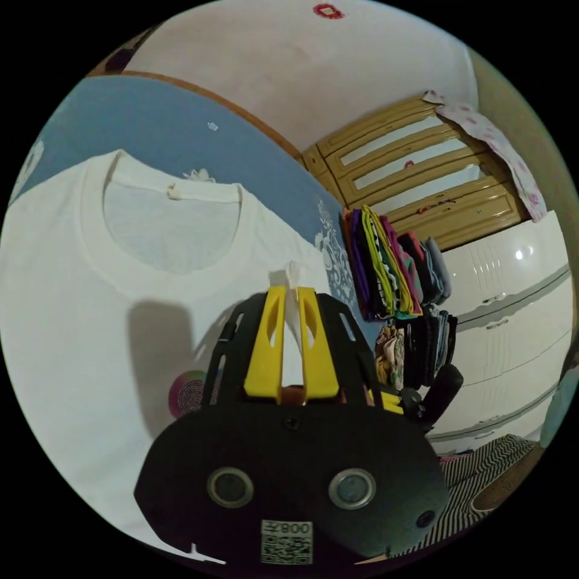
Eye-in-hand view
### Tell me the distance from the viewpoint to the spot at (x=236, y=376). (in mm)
approx. 66mm

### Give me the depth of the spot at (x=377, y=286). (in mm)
approx. 569mm

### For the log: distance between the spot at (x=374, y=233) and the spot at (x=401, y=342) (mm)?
approx. 572mm

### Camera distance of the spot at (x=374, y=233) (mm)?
approx. 587mm

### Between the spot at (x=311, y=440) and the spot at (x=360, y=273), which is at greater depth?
the spot at (x=360, y=273)

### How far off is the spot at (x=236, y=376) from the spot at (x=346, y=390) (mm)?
approx. 47mm

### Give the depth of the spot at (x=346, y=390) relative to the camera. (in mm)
approx. 62mm

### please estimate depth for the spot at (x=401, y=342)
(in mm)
approx. 756mm

